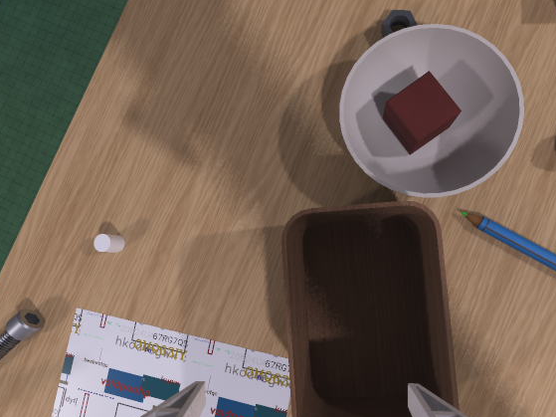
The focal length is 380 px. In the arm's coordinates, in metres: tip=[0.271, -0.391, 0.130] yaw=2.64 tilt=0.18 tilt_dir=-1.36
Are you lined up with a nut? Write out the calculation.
Nut: at (397, 19)
Spot straight below the gripper: (334, 310)
Error right in the image ~ 0.054 m
Error up in the image ~ 0.250 m
Image right, in the arm's axes = (cos(yaw), sin(yaw)) = (cos(2.64), sin(2.64)) = (-0.877, 0.481)
Image up, in the arm's axes = (-sin(yaw), cos(yaw)) = (-0.481, -0.877)
Move = error right * image right + error up * image up = 0.054 * (-0.877, 0.481) + 0.250 * (-0.481, -0.877) = (-0.168, -0.193) m
Goal = tip + move = (0.271, -0.391) + (-0.168, -0.193) = (0.103, -0.584) m
Distance to move = sqrt((-0.168)**2 + (-0.193)**2) = 0.256 m
Lined up (within 0.02 m)? 0.256 >= 0.02, so no
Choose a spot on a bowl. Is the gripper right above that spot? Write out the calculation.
Bowl: at (467, 85)
Spot straight below the gripper: (334, 310)
Error right in the image ~ 0.108 m
Error up in the image ~ 0.184 m
Image right, in the arm's axes = (cos(yaw), sin(yaw)) = (cos(2.64), sin(2.64)) = (-0.877, 0.481)
Image up, in the arm's axes = (-sin(yaw), cos(yaw)) = (-0.481, -0.877)
Move = error right * image right + error up * image up = 0.108 * (-0.877, 0.481) + 0.184 * (-0.481, -0.877) = (-0.183, -0.109) m
Goal = tip + move = (0.271, -0.391) + (-0.183, -0.109) = (0.088, -0.500) m
Distance to move = sqrt((-0.183)**2 + (-0.109)**2) = 0.213 m
Lined up (within 0.02 m)? 0.213 >= 0.02, so no
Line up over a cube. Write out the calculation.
Cube: at (420, 112)
Spot straight below the gripper: (334, 310)
Error right in the image ~ 0.065 m
Error up in the image ~ 0.152 m
Image right, in the arm's axes = (cos(yaw), sin(yaw)) = (cos(2.64), sin(2.64)) = (-0.877, 0.481)
Image up, in the arm's axes = (-sin(yaw), cos(yaw)) = (-0.481, -0.877)
Move = error right * image right + error up * image up = 0.065 * (-0.877, 0.481) + 0.152 * (-0.481, -0.877) = (-0.130, -0.102) m
Goal = tip + move = (0.271, -0.391) + (-0.130, -0.102) = (0.141, -0.493) m
Distance to move = sqrt((-0.130)**2 + (-0.102)**2) = 0.165 m
Lined up before the move (within 0.02 m)? 0.165 >= 0.02, so no
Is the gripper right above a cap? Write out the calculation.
Cap: at (108, 243)
Spot straight below the gripper: (334, 310)
Error right in the image ~ -0.195 m
Error up in the image ~ 0.054 m
Image right, in the arm's axes = (cos(yaw), sin(yaw)) = (cos(2.64), sin(2.64)) = (-0.877, 0.481)
Image up, in the arm's axes = (-sin(yaw), cos(yaw)) = (-0.481, -0.877)
Move = error right * image right + error up * image up = -0.195 * (-0.877, 0.481) + 0.054 * (-0.481, -0.877) = (0.145, -0.141) m
Goal = tip + move = (0.271, -0.391) + (0.145, -0.141) = (0.416, -0.532) m
Distance to move = sqrt(0.145**2 + (-0.141)**2) = 0.202 m
Lined up (within 0.02 m)? 0.202 >= 0.02, so no
